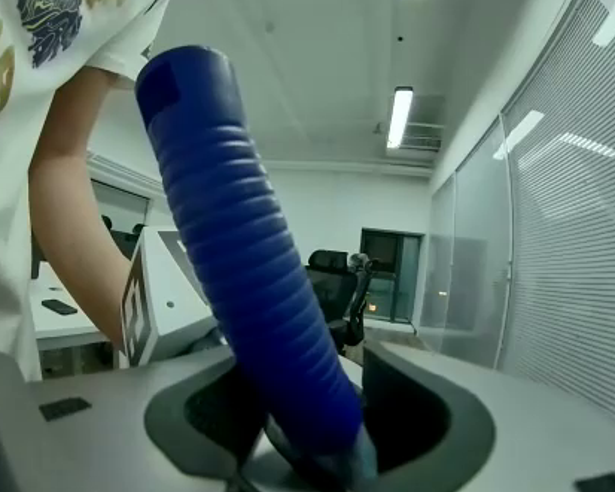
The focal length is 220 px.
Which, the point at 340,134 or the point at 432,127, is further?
the point at 340,134

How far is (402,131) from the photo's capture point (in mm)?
2725

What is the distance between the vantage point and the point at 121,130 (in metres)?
2.94

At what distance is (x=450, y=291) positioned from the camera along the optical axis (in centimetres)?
241.3

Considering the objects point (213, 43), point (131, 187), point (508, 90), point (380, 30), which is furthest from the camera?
point (131, 187)

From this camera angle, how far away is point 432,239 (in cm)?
364.2

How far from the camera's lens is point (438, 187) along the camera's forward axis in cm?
354.0

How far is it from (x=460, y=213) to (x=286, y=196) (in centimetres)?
325.4

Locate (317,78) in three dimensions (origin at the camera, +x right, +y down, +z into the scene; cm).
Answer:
(13.4, -250.8, 285.5)

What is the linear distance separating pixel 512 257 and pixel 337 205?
334.8 centimetres

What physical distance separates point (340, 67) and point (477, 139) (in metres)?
2.07

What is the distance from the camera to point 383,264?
4351 mm

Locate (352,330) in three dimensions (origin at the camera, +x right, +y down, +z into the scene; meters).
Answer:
(0.414, 0.797, 2.036)

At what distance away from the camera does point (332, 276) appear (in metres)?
1.80

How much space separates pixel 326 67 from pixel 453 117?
2.09 meters

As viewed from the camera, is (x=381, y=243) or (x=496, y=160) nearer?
(x=496, y=160)

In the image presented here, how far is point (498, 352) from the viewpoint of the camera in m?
1.19

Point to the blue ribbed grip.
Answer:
[239, 251]
